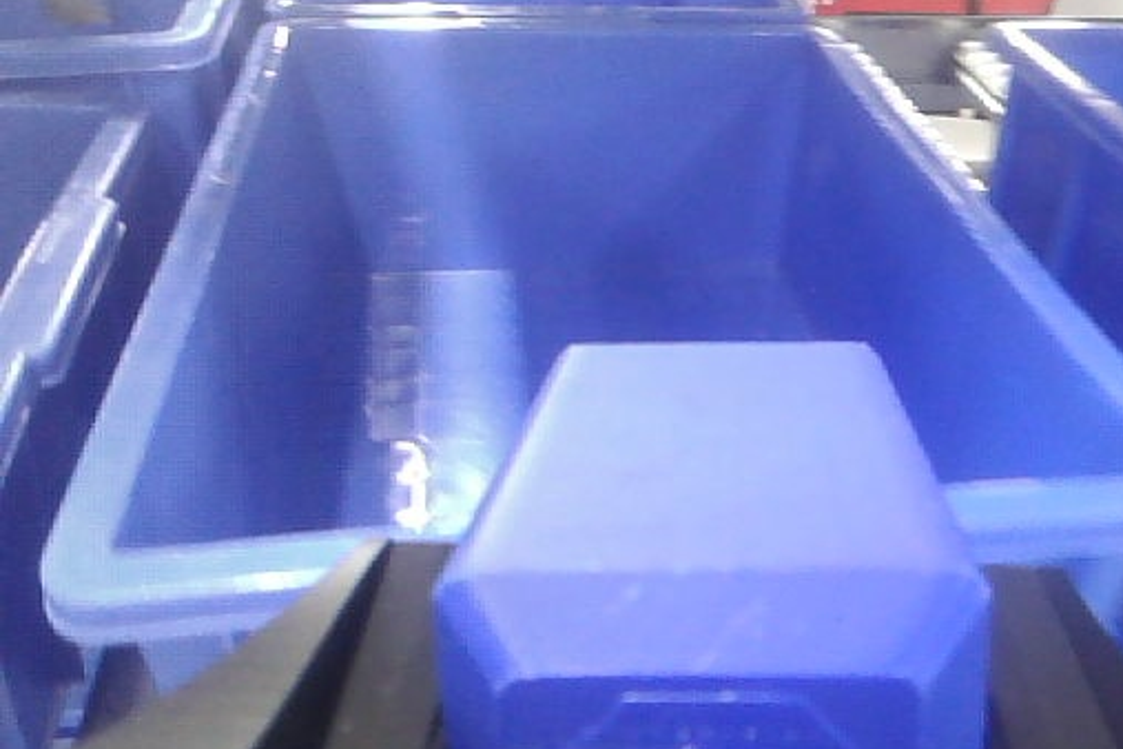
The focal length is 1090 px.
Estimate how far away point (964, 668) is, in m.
0.08
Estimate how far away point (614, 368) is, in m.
0.13
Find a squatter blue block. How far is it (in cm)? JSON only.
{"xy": [709, 532], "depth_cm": 9.2}
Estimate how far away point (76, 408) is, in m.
0.40
